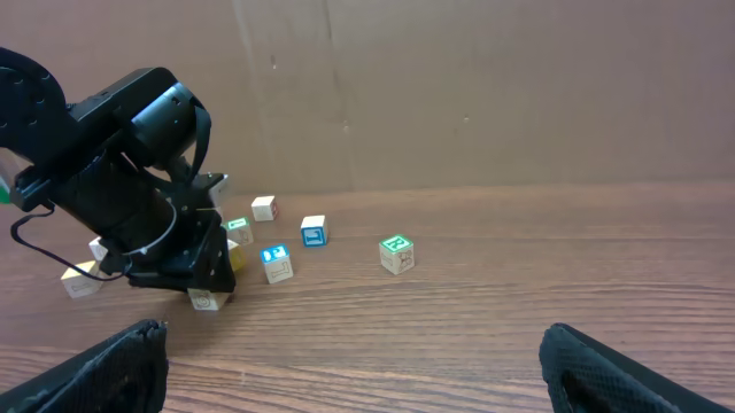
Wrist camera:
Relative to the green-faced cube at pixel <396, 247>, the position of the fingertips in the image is lower.
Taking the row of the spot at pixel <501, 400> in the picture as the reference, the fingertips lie above it.
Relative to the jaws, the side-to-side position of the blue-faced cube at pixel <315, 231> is 6.7 cm left.
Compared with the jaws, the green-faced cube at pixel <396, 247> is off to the right.
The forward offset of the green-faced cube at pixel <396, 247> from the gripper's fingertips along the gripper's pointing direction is 28.8 cm.
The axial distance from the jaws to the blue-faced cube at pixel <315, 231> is 35.8 cm.
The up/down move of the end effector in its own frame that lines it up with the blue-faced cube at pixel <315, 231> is 16.3 cm down.
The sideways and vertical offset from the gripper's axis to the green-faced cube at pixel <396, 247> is 3.4 cm right and 14.5 cm down.
